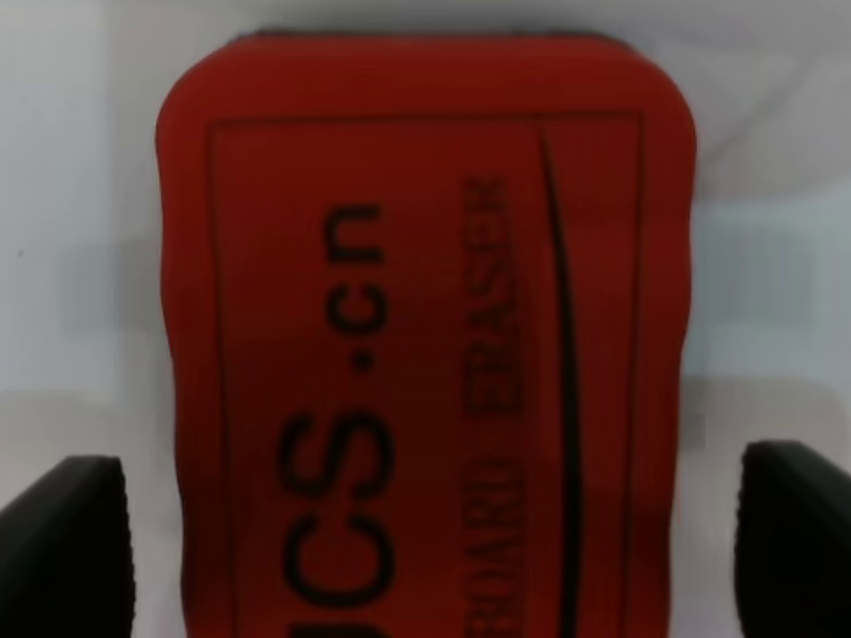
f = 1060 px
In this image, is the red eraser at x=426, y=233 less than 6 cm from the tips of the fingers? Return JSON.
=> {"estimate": true}
